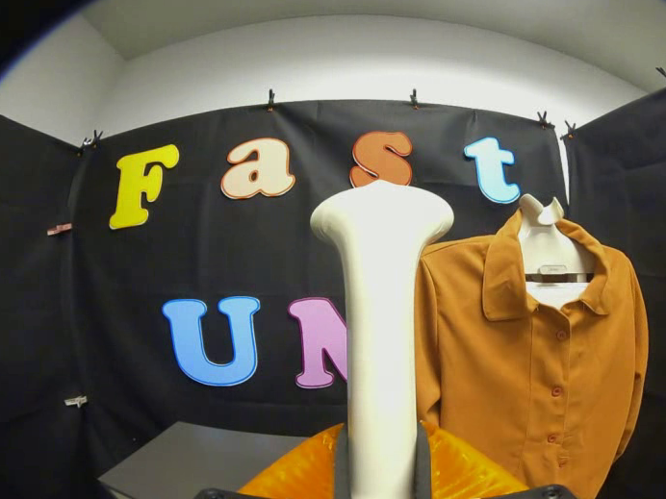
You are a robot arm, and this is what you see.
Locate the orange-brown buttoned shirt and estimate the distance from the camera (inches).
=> (532,362), 13.5in
